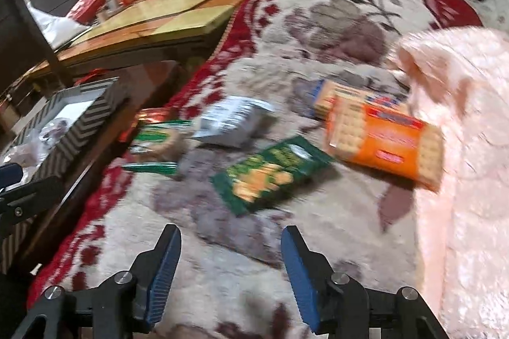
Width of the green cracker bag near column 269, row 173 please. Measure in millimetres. About 47 mm.
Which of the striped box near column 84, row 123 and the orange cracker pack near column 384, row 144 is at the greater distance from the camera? The striped box is deeper.
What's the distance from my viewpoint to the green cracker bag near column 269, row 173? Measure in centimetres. The camera is 19.5 cm from the green cracker bag near column 269, row 173.
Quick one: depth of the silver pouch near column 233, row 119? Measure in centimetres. 22.6 cm, roughly.
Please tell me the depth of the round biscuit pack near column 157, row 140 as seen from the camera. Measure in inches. That's 9.4 in.
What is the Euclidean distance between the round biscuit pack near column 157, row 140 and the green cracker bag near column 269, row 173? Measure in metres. roughly 0.118 m
